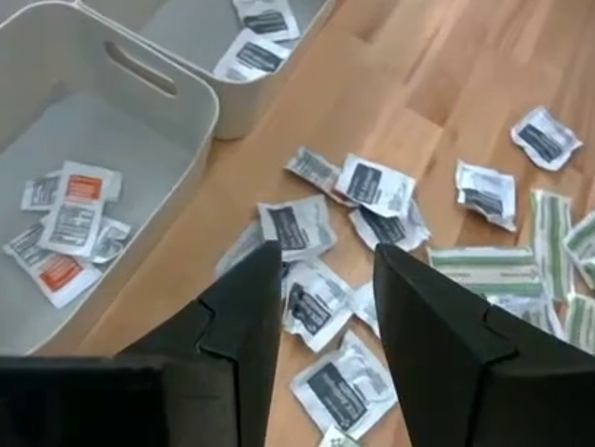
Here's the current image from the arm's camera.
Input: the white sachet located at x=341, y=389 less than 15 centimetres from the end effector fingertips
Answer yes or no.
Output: no
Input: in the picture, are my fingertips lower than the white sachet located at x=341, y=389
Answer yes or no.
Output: no
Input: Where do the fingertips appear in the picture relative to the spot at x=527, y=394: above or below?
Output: above
